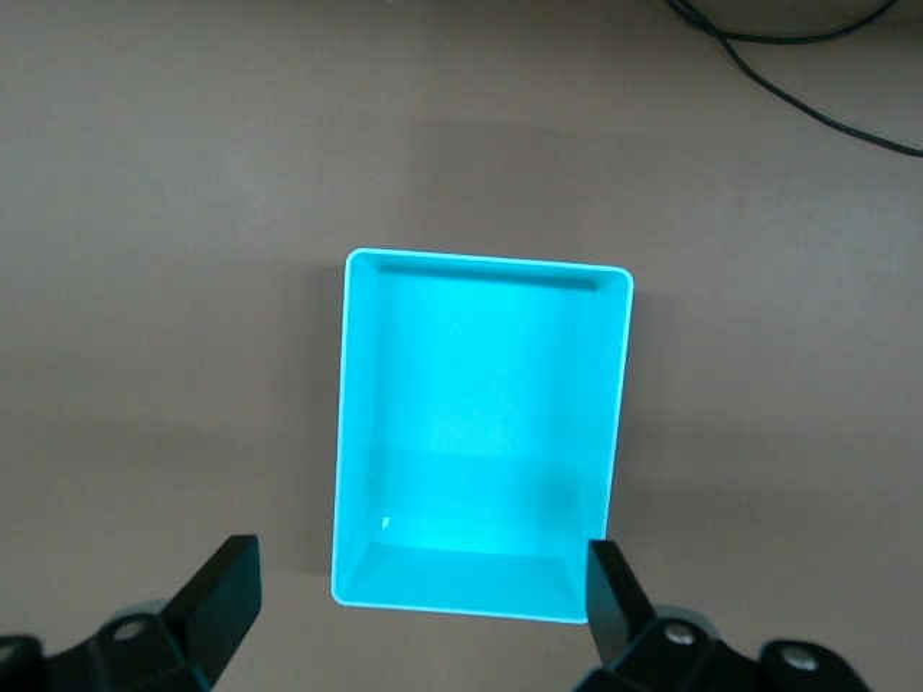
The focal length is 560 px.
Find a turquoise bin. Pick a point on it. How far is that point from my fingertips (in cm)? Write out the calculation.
Where the fingertips would meet: pixel (428, 551), depth ≈ 16.4 cm
Turquoise bin: pixel (479, 434), depth ≈ 58.7 cm
Ahead = object depth − fingertip depth = 58.7 − 16.4 = 42.3 cm
Right of the fingertips ≈ 2.6 cm
Down from the fingertips ≈ 3.1 cm
Straight-line distance = √(ahead² + right² + down²) = √(42.3² + 2.6² + 3.1²) = 42.5 cm
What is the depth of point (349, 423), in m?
0.514
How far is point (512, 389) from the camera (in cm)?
58.1
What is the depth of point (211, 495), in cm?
60.4
